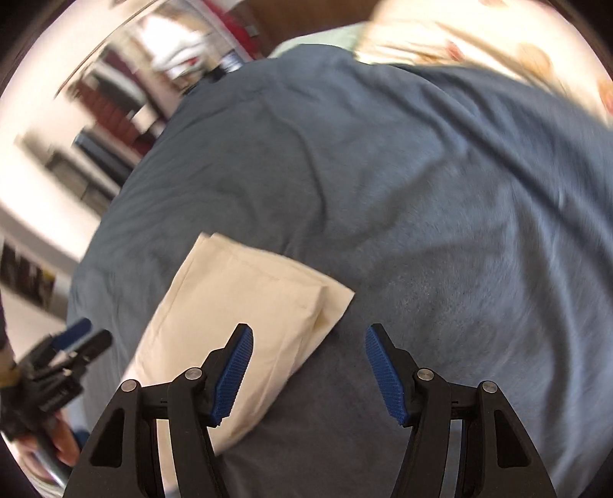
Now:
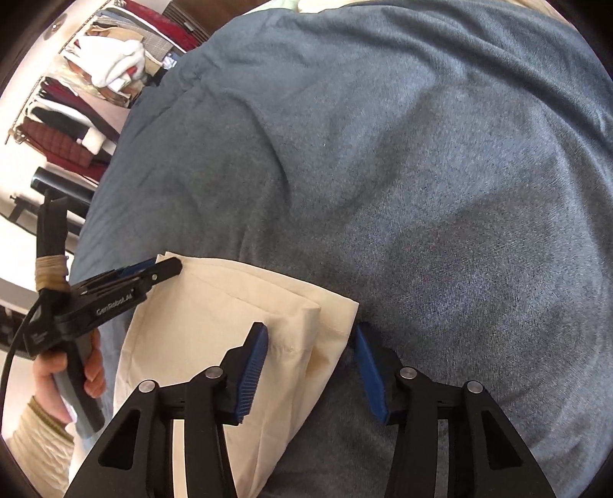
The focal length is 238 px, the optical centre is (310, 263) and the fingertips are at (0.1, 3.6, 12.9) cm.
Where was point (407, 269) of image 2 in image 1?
[386, 277]
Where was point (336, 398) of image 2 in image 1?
[330, 352]
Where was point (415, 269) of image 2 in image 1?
[391, 277]
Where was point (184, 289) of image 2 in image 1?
[226, 267]
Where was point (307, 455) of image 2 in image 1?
[301, 389]
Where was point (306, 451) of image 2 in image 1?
[302, 385]
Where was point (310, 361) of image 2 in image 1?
[317, 319]
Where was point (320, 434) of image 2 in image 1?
[315, 373]
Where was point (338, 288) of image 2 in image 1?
[345, 282]
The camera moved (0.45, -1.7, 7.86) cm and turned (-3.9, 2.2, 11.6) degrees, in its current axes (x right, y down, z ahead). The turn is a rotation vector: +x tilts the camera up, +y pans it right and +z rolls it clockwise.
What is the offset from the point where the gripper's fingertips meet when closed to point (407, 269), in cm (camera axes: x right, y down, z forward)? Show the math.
Match in image 1: (386, 277)
Lens distortion: small
Without the rotation = (386, 277) rotated by (3.9, -2.2, -11.6) degrees = (376, 246)
Parallax in x = 376 - 407 = -31 px
Pixels from centre = 376 - 310 = 66 px
Depth = (focal length × move right - pixels from centre × move ahead) / parallax = (238 × 0.45 - 66 × 7.86) / (-31) = (107.1 - 518.76) / (-31) = -411.66 / (-31) = 13.3 cm
Right of the camera ≈ 5.8 cm
Down from the camera ≈ 0.4 cm
From the fingertips = (right, down, depth) - fingertips = (5.8, 0.4, 13.3) - (0.1, 3.6, 12.9) = (5.7, -3.2, 0.4) cm
If I closed now, would that point be between the fingertips? no
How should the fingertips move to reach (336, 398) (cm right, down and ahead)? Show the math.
Match in image 1: (330, 352)
Lens distortion: too large to triangulate
Depth by eye ≈ 12.1 cm
Right of the camera ≈ 1.6 cm
Down from the camera ≈ 7.8 cm
From the fingertips = (right, down, depth) - fingertips = (1.6, 7.8, 12.1) - (0.1, 3.6, 12.9) = (1.5, 4.2, -0.8) cm
If I closed now, would that point be between the fingertips? no
